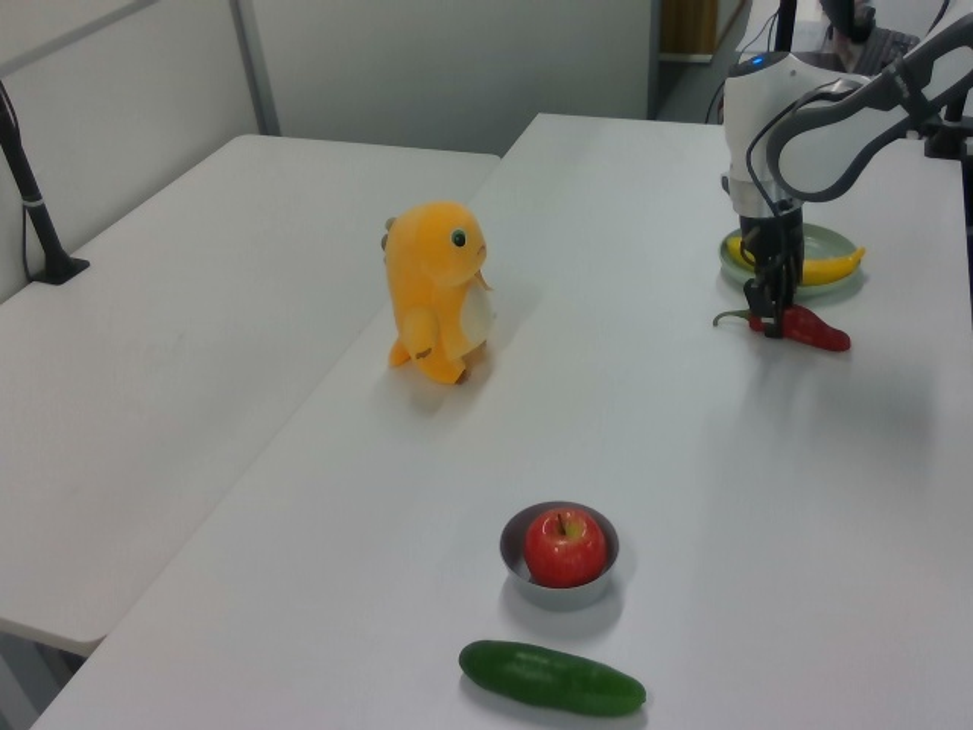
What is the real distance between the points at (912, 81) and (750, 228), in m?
0.289
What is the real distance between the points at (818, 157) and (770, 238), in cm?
19.2
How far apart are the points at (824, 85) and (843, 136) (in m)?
0.115
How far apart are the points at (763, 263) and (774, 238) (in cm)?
3.8
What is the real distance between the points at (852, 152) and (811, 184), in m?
0.051
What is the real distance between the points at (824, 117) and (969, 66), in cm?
13.6
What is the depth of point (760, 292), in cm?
116.0
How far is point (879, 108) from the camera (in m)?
0.923
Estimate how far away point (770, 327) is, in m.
1.220
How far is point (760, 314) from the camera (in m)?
1.195
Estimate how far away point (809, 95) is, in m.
1.045
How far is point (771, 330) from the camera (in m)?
1.221
